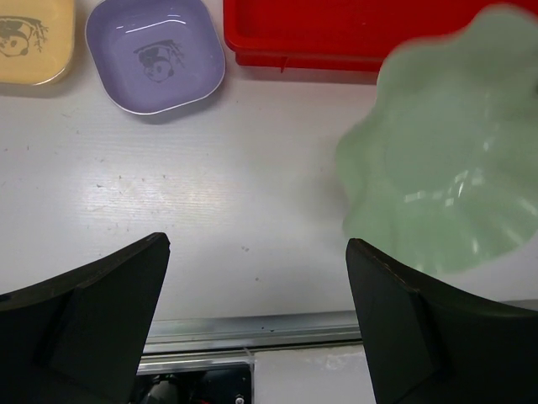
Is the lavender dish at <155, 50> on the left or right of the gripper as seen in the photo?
Left.
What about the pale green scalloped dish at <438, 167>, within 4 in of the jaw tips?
No
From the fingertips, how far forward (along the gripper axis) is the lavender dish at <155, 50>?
It's 32.4 cm.
